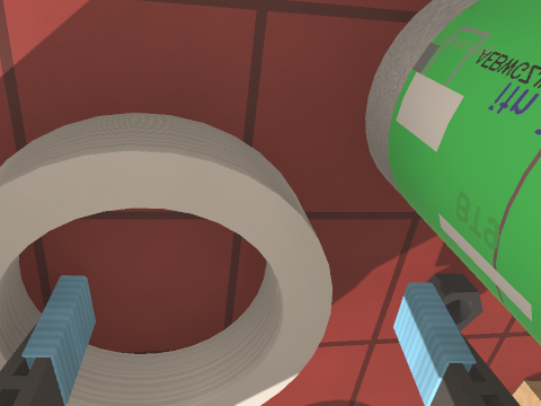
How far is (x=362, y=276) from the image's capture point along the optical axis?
0.156 metres

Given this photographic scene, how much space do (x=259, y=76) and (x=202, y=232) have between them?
0.164ft

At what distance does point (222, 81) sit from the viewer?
0.110 metres

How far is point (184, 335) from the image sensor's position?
0.502 feet

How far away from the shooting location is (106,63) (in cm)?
10.2

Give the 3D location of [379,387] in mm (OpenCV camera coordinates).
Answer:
(47, 79, 192)

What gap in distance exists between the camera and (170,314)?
0.147 metres

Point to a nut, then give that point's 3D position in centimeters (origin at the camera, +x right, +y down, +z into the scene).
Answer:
(458, 290), at (6.4, 3.0, 15.5)

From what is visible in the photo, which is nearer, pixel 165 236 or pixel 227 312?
pixel 165 236

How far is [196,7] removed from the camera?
0.100 metres

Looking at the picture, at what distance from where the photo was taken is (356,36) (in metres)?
0.112

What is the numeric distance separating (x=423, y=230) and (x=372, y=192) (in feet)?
0.086

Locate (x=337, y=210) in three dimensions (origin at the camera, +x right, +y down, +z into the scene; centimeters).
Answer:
(2.1, 0.2, 13.9)

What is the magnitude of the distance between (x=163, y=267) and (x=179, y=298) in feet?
0.046

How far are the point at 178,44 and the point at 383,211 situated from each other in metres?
0.081

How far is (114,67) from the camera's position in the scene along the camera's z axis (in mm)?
103

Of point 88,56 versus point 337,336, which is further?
point 337,336

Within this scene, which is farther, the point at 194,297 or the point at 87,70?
the point at 194,297
